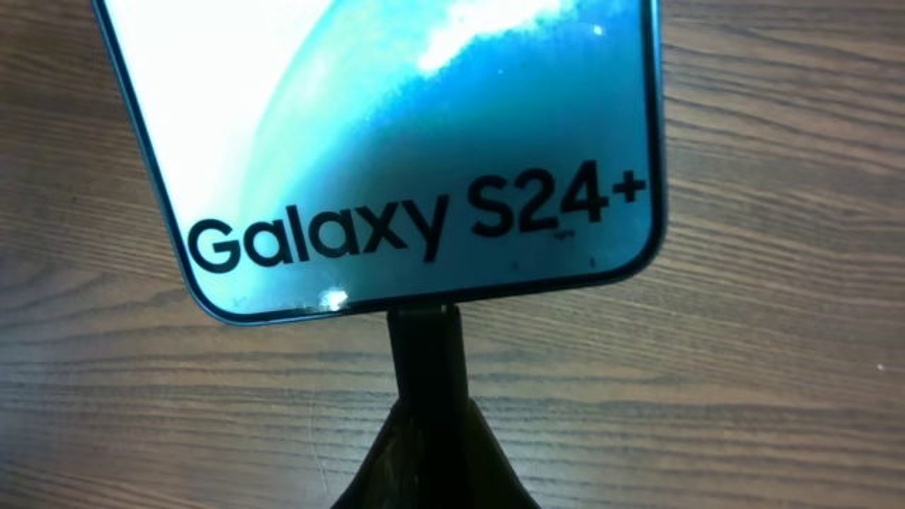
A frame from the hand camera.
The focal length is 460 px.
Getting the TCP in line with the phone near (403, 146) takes 0.6 centimetres to the left and 5.8 centimetres up.
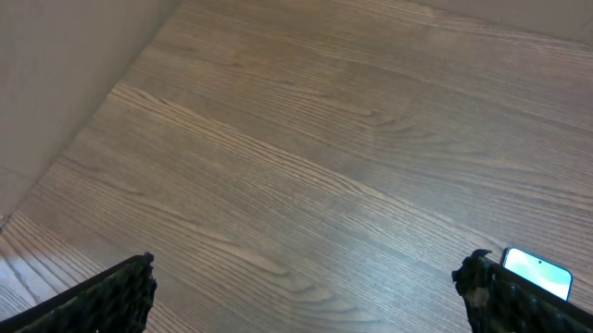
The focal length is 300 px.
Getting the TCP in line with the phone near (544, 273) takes 31.3 centimetres to the right and 21.5 centimetres down.
